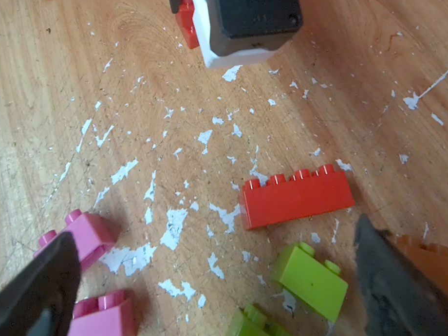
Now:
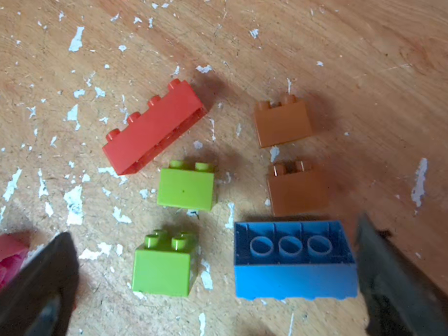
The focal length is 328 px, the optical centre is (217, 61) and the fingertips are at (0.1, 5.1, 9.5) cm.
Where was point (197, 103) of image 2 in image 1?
[350, 201]
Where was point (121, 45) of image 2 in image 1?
[271, 99]
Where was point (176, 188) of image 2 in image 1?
[305, 276]
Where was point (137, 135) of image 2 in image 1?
[278, 198]
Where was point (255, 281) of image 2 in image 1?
out of view
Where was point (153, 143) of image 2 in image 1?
[291, 215]
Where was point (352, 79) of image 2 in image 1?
out of view
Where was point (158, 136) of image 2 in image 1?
[299, 211]
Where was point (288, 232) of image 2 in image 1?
out of view
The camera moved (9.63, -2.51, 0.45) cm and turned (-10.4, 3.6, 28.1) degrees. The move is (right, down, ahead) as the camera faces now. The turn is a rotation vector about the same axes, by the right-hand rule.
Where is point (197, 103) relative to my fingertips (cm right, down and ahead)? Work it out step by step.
Same point in image 1: (350, 201)
Lens distortion: small
Without the rotation = (350, 201) rotated by (10.4, -3.6, -28.1) degrees = (355, 67)
Parallax in x = 355 - 197 = 158 px
Pixels from centre = 355 - 217 = 138 px
Depth = (focal length · move right - pixels from centre · move ahead) / parallax = (328 · 9.63 - 138 · 0.45) / 158 = (3158.64 - 62.1) / 158 = 3096.54 / 158 = 19.6 cm
Right of the camera ≈ -1.1 cm
Down from the camera ≈ 2.3 cm
From the fingertips = (right, down, depth) - fingertips = (-1.1, 2.3, 19.6) - (0.1, 5.1, 9.5) = (-1.2, -2.8, 10.1) cm
Would the fingertips close on that exact spot? no
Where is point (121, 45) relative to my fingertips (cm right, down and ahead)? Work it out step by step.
Same point in image 1: (271, 99)
Lens distortion: small
Without the rotation = (271, 99) rotated by (10.4, -3.6, -28.1) degrees = (248, 17)
Parallax in x = 248 - 121 = 127 px
Pixels from centre = 248 - 217 = 31 px
Depth = (focal length · move right - pixels from centre · move ahead) / parallax = (328 · 9.63 - 31 · 0.45) / 127 = (3158.64 - 13.95) / 127 = 3144.69 / 127 = 24.8 cm
Right of the camera = (x - centre x) · depth / focal length = (121 - 217) · 24.8 / 328 = -7.3 cm
Down from the camera = (y - centre y) · depth / focal length = (45 - 61) · 24.8 / 328 = -1.2 cm
From the fingertips = (right, down, depth) - fingertips = (-7.3, -1.2, 24.8) - (0.1, 5.1, 9.5) = (-7.4, -6.3, 15.3) cm
Would the fingertips close on that exact spot? no
